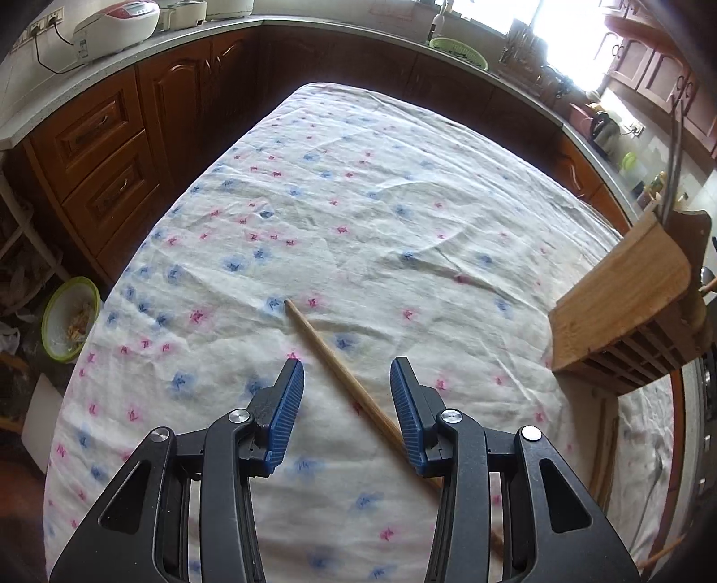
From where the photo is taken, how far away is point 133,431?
97 mm

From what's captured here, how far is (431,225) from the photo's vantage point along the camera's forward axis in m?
0.21

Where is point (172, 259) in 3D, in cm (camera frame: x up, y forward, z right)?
(2.2, 14.9, -10.9)

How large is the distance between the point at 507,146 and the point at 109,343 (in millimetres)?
1425

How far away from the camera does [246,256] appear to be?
161 mm

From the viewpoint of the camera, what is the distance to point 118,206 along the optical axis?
0.60m

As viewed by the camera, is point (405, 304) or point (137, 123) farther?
point (137, 123)

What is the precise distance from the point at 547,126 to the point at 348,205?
1282 millimetres

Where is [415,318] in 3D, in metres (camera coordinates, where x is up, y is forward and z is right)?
(-0.015, 0.162, 0.042)

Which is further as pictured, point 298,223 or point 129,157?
point 129,157

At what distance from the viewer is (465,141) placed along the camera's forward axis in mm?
318

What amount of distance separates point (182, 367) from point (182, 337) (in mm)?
16

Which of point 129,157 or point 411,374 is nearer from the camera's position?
point 411,374

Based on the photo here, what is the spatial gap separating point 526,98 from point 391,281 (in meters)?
1.25

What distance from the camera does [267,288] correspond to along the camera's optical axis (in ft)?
0.50

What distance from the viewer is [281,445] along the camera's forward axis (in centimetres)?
7.9

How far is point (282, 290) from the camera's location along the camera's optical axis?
154mm

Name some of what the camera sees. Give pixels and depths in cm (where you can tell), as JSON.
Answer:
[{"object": "holder", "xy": [628, 305]}, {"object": "single wooden chopstick", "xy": [332, 354], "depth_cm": 14.0}, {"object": "flowered tablecloth", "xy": [359, 215], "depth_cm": 19.6}]
